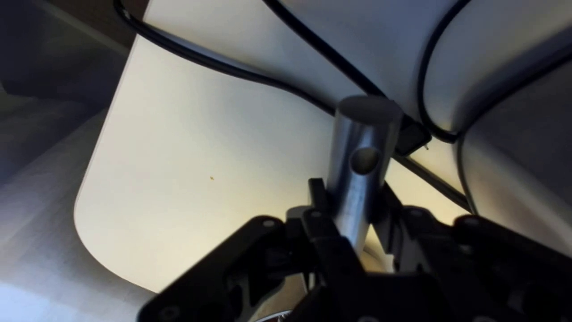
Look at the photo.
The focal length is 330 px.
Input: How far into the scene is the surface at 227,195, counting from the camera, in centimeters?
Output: 27.8 cm.
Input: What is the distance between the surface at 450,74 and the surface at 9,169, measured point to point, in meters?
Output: 0.404 m.
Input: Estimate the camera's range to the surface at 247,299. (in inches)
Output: 4.1 in.
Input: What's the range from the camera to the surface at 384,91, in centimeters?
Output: 22.1 cm.
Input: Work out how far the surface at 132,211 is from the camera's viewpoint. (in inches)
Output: 11.7 in.
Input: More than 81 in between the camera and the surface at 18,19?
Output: No.
